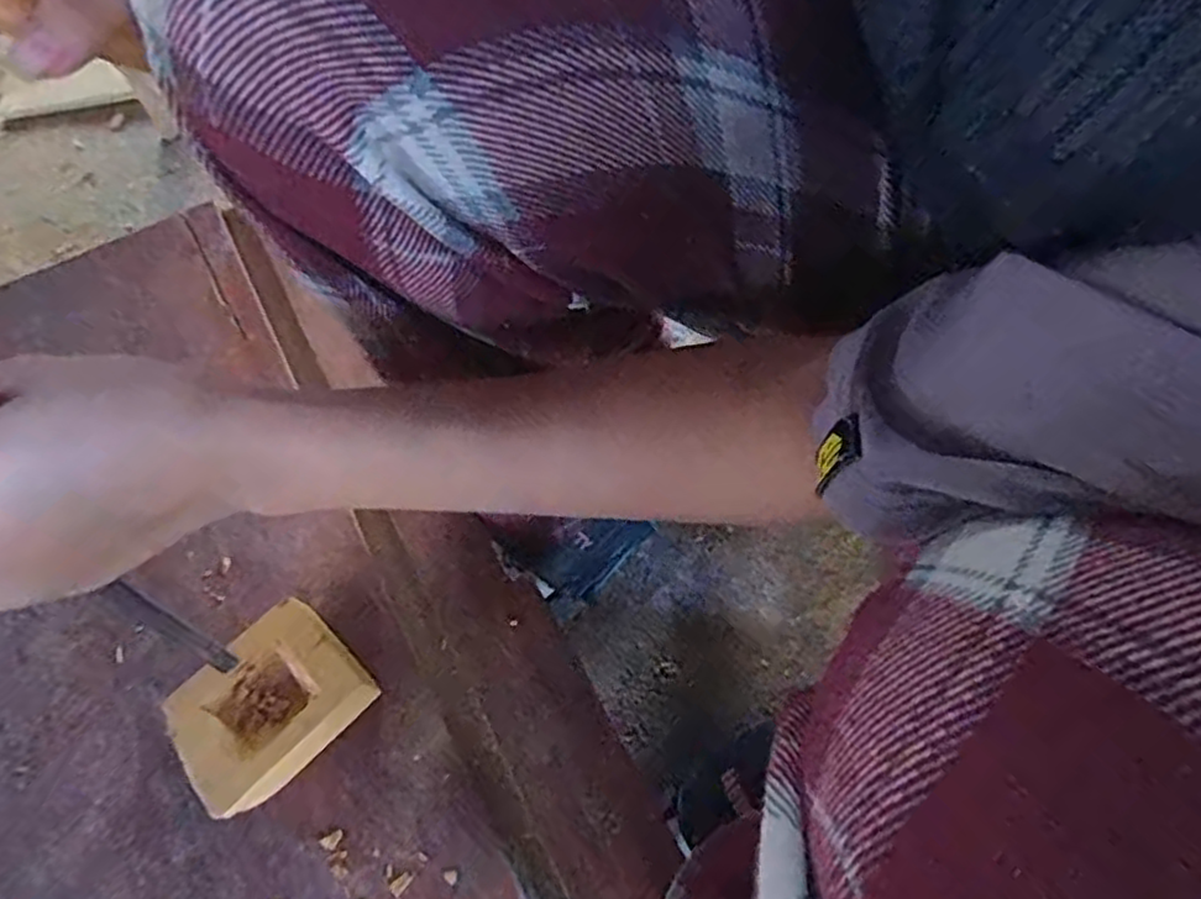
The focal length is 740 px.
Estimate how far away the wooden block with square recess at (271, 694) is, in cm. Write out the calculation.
Edge pixels: (186, 776), (343, 642)
Physical size: about 10.2 cm
Size in the image = sqrt((343 - 186)^2 + (776 - 642)^2) = 206 px
Depth = focal length * physical size / size in the image = 740 * 10.2 / 206 = 36.6 cm
